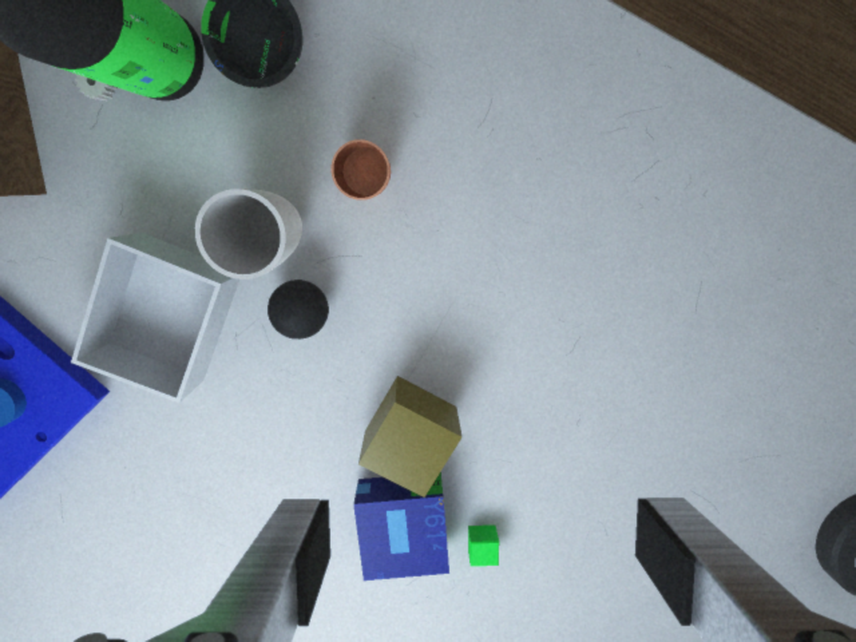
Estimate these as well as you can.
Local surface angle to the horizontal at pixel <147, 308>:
0 degrees
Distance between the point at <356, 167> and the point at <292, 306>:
99 millimetres
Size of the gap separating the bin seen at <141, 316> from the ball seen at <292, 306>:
27 millimetres
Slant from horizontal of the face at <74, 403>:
0 degrees
